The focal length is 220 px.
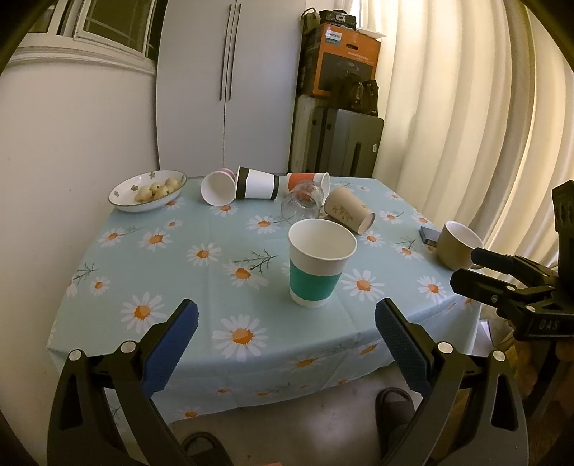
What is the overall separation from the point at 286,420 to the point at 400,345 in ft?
1.850

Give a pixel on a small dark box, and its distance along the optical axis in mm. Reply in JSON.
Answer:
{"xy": [428, 235], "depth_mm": 425}

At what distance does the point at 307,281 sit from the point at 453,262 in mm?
307

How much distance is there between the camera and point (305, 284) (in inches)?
9.52

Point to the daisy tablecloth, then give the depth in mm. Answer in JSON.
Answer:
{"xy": [187, 258], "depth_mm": 316}

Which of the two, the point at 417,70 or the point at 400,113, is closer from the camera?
the point at 417,70

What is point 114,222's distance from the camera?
36.7 cm

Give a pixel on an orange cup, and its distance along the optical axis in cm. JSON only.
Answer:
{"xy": [308, 179], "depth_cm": 46.9}

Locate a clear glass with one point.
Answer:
[302, 200]

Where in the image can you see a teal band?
(314, 284)

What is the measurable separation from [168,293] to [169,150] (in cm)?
149.8

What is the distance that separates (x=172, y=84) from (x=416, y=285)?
169.9 centimetres

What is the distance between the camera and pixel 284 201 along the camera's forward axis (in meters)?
0.445

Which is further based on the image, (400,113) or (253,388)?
(400,113)

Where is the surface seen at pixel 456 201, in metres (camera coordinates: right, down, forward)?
(0.770, -0.176, 0.790)

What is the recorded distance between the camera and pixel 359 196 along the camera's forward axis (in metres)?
0.571

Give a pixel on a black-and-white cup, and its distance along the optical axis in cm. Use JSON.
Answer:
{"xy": [257, 182], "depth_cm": 45.4}

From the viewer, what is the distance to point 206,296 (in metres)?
0.265

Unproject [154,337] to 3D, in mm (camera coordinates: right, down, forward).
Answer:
(-52, 37, 68)

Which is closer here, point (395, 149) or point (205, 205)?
point (205, 205)

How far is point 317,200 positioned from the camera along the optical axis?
42.4 cm

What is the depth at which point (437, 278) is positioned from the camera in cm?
32.8

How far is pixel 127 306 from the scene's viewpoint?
0.226 metres
